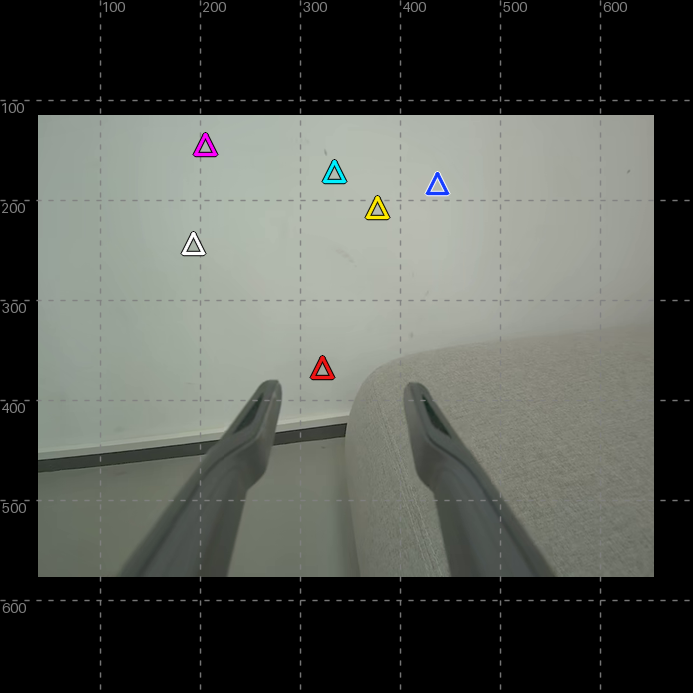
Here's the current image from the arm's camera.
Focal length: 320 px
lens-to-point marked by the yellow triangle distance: 55.2 cm
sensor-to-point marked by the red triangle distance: 67.8 cm
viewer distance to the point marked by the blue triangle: 54.6 cm
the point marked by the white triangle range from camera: 54.2 cm
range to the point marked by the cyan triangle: 52.2 cm
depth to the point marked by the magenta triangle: 48.6 cm
